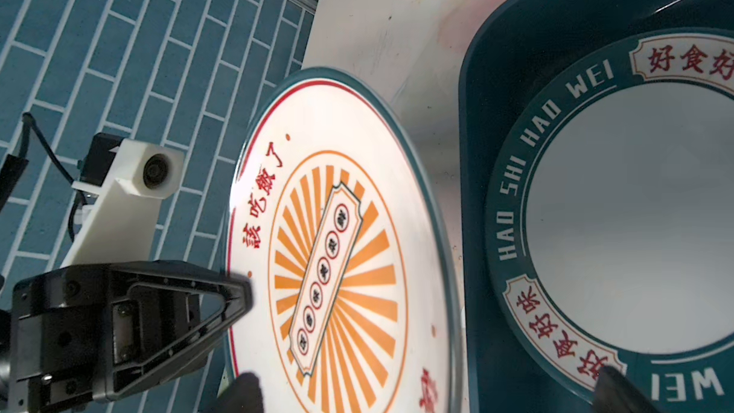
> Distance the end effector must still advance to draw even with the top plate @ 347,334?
The top plate @ 347,334: 5.5 cm.
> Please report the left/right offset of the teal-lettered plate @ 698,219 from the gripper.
13.6 cm to the right, more or less.
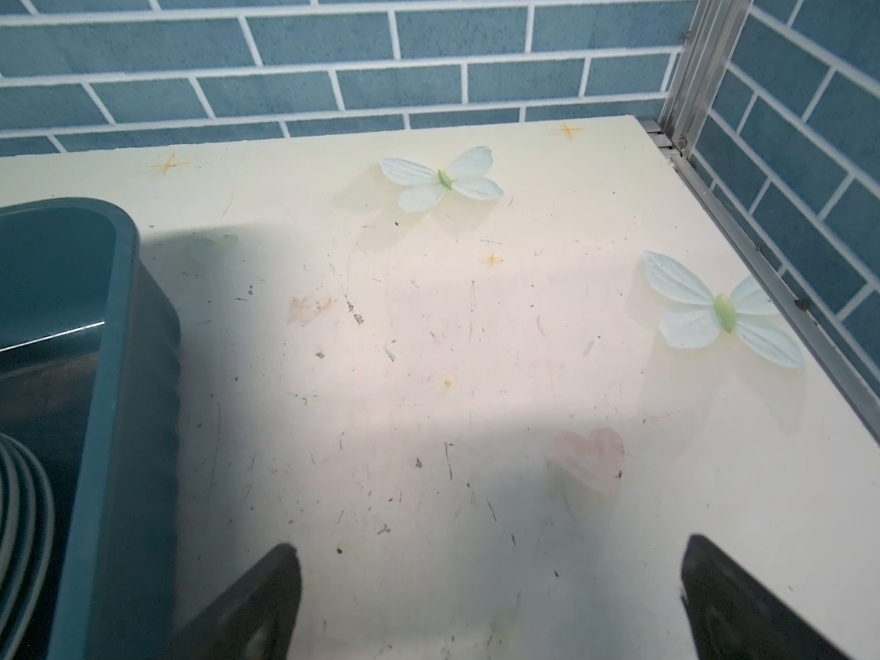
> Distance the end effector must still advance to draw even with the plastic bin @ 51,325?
The plastic bin @ 51,325: 14.4 cm.
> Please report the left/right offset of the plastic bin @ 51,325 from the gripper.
24.8 cm to the left, more or less.
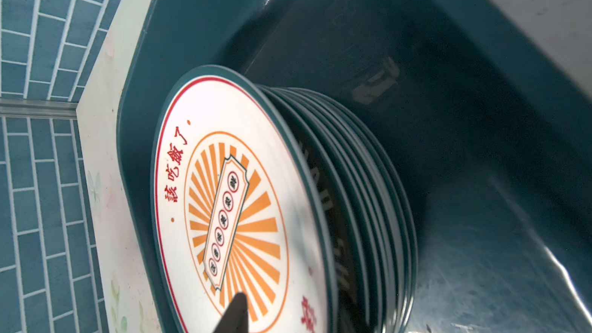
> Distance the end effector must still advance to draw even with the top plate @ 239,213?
The top plate @ 239,213: 5.1 cm.
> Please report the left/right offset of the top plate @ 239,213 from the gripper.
2.4 cm to the left, more or less.
